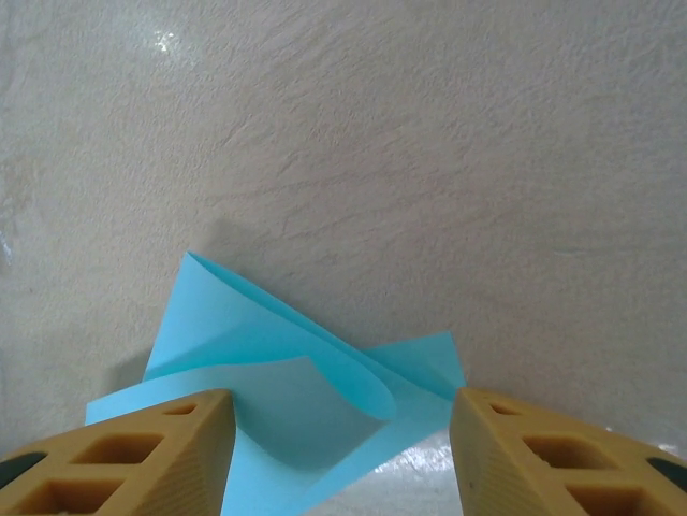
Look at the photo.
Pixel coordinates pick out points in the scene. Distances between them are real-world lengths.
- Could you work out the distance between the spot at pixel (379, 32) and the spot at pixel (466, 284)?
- about 5.8cm
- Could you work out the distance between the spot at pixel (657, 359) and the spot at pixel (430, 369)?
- about 4.5cm
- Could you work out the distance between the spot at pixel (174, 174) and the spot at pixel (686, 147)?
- about 11.5cm
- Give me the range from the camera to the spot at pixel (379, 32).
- about 9.2cm
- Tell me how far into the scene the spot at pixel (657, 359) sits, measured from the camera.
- about 8.2cm
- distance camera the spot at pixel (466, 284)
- about 9.3cm
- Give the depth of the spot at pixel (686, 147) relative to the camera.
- about 7.6cm
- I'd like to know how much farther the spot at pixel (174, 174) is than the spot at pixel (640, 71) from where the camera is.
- about 3.8cm
